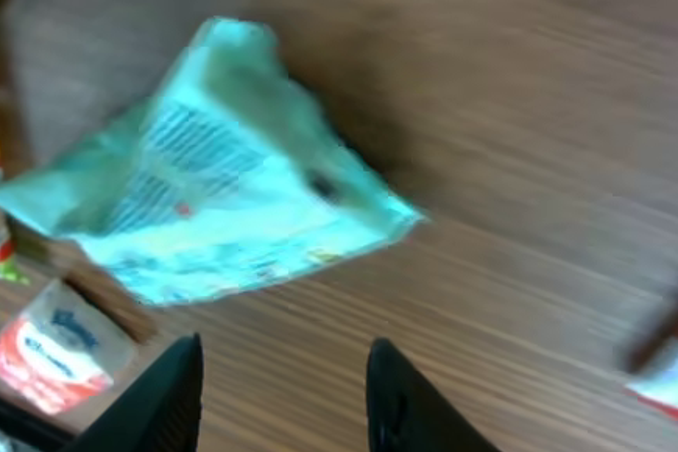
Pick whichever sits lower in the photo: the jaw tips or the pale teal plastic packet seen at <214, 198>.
In the photo, the jaw tips appear lower than the pale teal plastic packet seen at <214, 198>.
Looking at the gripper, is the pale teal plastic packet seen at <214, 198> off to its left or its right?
For the pale teal plastic packet seen at <214, 198>, it's left.
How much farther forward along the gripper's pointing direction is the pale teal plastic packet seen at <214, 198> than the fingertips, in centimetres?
Approximately 4.0 centimetres.
